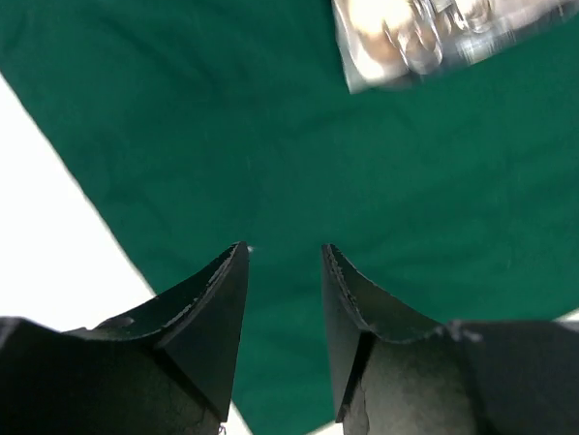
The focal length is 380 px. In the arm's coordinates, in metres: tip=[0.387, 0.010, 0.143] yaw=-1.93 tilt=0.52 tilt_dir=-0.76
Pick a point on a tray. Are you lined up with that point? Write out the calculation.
Tray: at (455, 17)
Where the gripper would land: (253, 160)
Offset right in the image ~ 0.134 m
Offset up in the image ~ 0.091 m
Image right, in the arm's axes = (cos(yaw), sin(yaw)) = (cos(-1.93), sin(-1.93)) = (-0.352, -0.936)
Image up, in the arm's axes = (-sin(yaw), cos(yaw)) = (0.936, -0.352)
Move = offset right * image right + offset up * image up = 0.134 * (-0.352, -0.936) + 0.091 * (0.936, -0.352) = (0.038, -0.157) m
Target = tip + move = (0.387, 0.010) + (0.038, -0.157) = (0.425, -0.147) m
Length of the move = sqrt(0.038**2 + (-0.157)**2) = 0.162 m
Lined up (within 0.02 m)? 0.162 >= 0.02, so no
